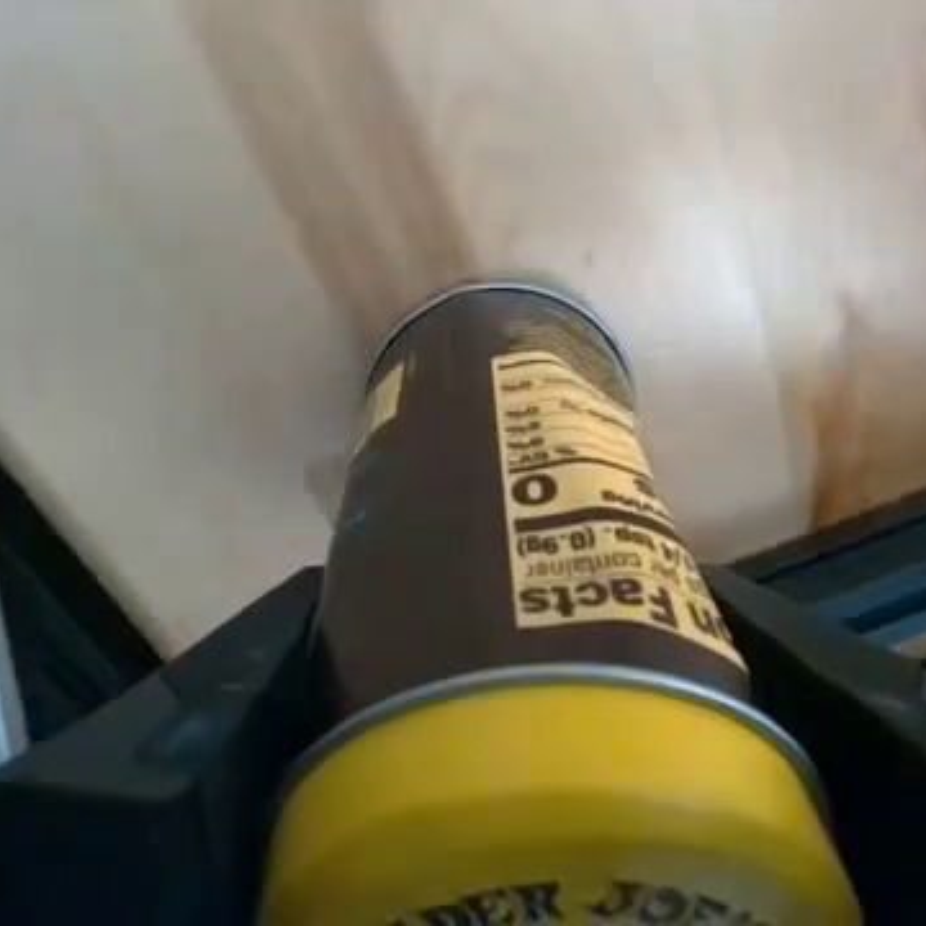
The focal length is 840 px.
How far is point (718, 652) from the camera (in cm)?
6.9
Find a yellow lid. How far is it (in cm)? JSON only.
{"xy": [569, 801], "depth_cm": 5.4}
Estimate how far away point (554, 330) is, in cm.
12.8
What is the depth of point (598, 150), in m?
0.14
